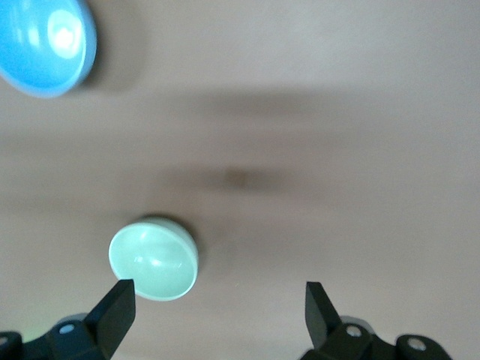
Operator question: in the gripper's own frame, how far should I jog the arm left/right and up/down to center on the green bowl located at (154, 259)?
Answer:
12.5cm left, 9.6cm down.
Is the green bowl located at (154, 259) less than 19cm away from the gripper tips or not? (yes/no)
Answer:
No.
